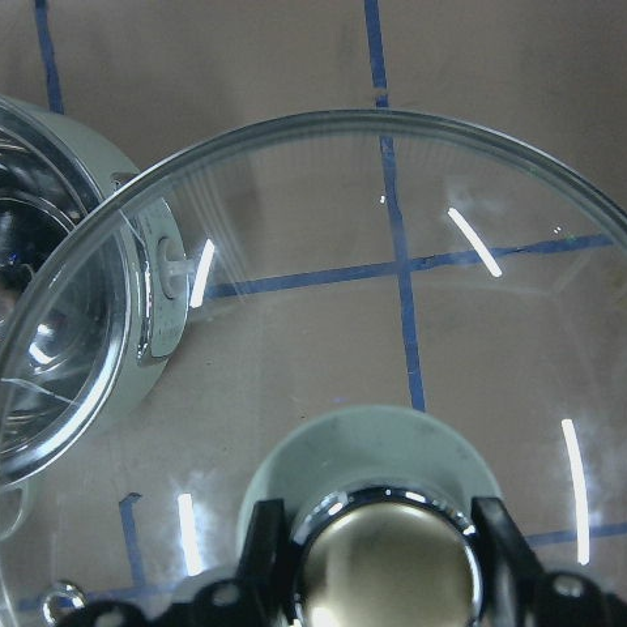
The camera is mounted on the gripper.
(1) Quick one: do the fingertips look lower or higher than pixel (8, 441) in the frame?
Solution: lower
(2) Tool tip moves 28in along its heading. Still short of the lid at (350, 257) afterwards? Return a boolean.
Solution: false
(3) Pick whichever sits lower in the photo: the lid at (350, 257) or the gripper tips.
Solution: the gripper tips
